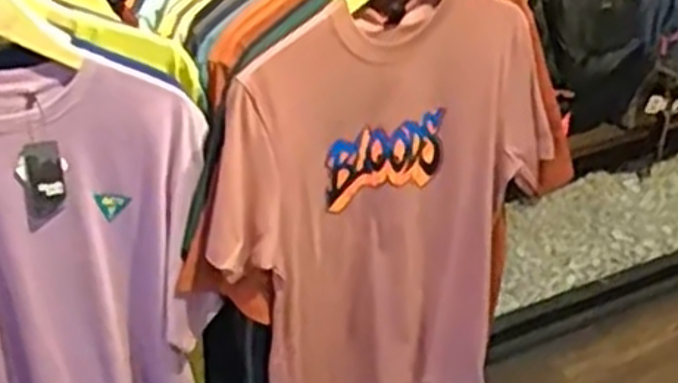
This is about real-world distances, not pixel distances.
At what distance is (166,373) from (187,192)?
26.1 cm

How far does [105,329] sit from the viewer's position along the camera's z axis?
1.21 m

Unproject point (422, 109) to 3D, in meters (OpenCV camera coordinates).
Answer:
(0.109, -0.105, 1.262)

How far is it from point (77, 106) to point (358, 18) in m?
0.34

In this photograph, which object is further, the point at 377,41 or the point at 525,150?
the point at 525,150

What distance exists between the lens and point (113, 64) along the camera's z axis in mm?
1062

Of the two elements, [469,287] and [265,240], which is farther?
[469,287]

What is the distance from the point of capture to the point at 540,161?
1.37m

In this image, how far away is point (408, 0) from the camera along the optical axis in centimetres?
116.6

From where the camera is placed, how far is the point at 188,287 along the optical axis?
46.62 inches

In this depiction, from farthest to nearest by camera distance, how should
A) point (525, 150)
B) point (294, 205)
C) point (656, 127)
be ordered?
point (656, 127) → point (525, 150) → point (294, 205)

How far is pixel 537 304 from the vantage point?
7.483 feet

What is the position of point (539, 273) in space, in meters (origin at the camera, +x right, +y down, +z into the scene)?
(0.487, 0.200, 2.333)

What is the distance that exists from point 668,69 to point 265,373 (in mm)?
1400

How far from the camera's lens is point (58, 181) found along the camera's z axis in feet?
3.65

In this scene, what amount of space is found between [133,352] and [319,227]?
0.30 meters

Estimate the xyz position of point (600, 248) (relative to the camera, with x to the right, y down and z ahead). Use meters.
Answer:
(0.663, 0.145, 2.434)

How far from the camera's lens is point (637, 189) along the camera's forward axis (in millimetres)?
2623

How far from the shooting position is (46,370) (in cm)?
123.1

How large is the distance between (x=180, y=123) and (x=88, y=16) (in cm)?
17.0

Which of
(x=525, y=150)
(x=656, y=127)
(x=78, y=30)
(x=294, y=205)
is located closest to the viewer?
(x=78, y=30)

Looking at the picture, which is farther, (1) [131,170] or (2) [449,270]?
(2) [449,270]

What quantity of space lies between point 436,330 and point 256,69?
0.59m
